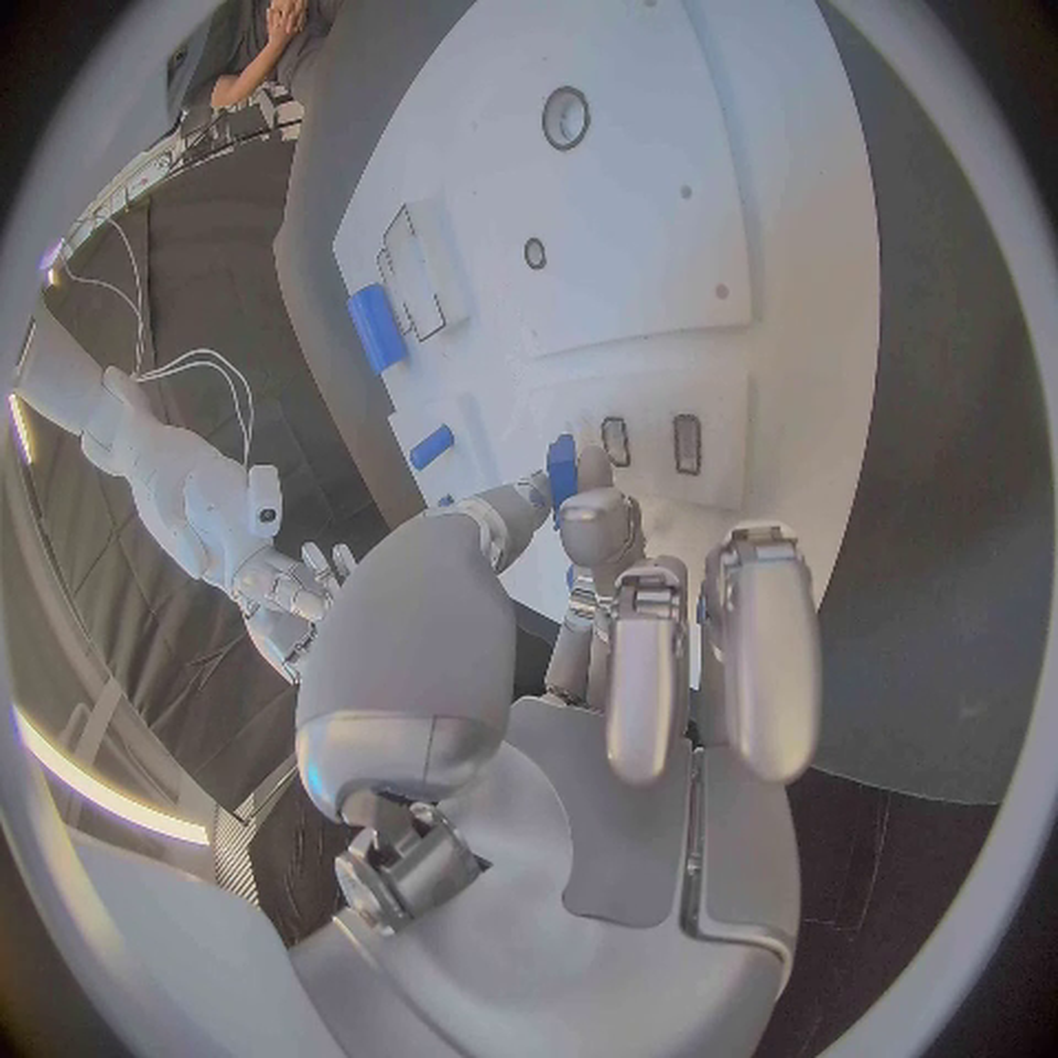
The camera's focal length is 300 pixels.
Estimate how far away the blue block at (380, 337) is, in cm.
21.6
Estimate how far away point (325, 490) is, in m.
0.949
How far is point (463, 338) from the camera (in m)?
0.180
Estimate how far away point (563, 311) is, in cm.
12.3
